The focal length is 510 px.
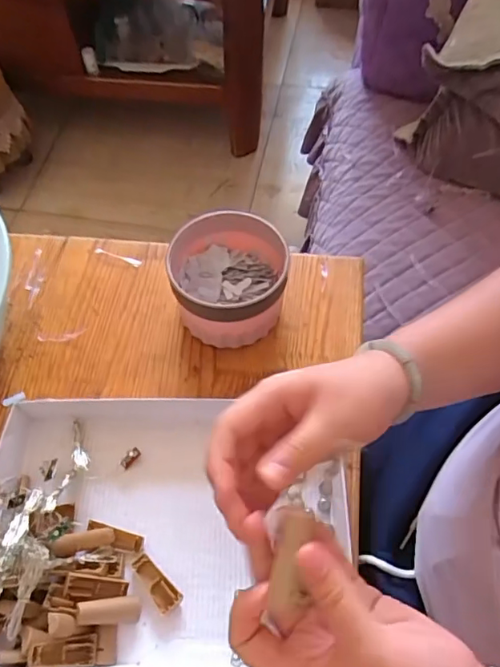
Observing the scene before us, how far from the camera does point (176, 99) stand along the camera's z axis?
1.334m

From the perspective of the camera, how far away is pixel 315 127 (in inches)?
41.86

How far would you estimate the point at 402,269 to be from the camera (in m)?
0.694

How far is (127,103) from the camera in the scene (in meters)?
1.340

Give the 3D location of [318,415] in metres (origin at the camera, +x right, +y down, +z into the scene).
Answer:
(0.036, 0.048, 0.288)

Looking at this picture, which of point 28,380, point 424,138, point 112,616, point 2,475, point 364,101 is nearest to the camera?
point 112,616

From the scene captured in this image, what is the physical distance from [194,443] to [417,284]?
366 millimetres

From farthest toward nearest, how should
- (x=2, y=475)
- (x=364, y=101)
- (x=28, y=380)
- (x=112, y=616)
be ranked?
(x=364, y=101), (x=28, y=380), (x=2, y=475), (x=112, y=616)

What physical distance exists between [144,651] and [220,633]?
0.061 meters

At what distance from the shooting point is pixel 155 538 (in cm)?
42.6

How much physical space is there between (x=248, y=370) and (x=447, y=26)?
1.895 ft

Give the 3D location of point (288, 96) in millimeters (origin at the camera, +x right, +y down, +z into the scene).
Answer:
(105, -703, 1631)

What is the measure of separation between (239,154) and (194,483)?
45.42 inches

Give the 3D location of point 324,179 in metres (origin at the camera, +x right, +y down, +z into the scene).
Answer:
(0.117, -0.247, 0.883)

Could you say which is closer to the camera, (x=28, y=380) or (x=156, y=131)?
(x=28, y=380)

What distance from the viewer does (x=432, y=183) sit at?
0.760 metres

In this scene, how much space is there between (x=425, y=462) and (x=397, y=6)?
0.641 meters

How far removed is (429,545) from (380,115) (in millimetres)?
677

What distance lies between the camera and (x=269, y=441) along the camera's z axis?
0.314 meters

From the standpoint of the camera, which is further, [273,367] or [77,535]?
[273,367]

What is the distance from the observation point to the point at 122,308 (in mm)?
554

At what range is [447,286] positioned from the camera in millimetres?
662

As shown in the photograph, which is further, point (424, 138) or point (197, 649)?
point (424, 138)
